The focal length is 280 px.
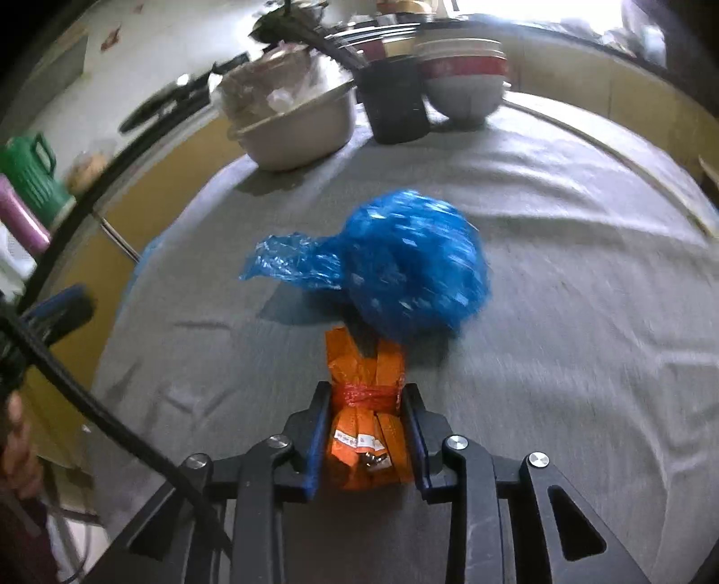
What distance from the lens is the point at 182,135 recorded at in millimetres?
356

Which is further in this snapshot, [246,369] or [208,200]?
[208,200]

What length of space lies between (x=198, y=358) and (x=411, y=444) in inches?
6.87

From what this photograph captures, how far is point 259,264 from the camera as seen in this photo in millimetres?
147

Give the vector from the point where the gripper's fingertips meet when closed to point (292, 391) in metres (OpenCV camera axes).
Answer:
(-0.042, 0.006, 0.020)

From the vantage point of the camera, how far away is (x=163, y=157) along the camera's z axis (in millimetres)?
346

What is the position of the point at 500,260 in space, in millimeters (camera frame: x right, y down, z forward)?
(85, -35, 154)

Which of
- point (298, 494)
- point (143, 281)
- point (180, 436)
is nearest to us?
point (298, 494)

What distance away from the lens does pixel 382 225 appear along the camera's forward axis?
0.11m

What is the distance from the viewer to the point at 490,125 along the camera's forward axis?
0.25 meters

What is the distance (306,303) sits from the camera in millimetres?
179

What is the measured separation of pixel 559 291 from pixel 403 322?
100 mm

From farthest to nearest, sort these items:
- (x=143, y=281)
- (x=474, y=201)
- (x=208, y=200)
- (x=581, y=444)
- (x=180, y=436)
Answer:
(x=208, y=200) → (x=143, y=281) → (x=474, y=201) → (x=180, y=436) → (x=581, y=444)

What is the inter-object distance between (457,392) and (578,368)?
68 mm

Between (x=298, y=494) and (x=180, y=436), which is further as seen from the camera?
(x=180, y=436)

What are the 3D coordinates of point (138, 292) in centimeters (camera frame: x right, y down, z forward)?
(-29.5, -3.1, 27.2)

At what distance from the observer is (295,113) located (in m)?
0.22

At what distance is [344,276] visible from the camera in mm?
130

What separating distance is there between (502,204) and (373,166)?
0.14m

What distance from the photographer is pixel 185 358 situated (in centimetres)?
18.8

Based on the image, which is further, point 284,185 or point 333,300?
point 284,185

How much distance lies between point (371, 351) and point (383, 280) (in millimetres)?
48

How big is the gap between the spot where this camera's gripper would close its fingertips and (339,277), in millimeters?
59

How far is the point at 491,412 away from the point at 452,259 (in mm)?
73

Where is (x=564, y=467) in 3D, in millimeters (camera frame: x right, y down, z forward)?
(93, 70, 88)

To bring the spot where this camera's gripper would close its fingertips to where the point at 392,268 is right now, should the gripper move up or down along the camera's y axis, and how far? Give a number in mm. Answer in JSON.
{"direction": "up", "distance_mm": 56}

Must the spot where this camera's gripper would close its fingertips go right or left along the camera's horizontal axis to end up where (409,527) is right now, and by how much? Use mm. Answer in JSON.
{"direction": "right", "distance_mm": 19}
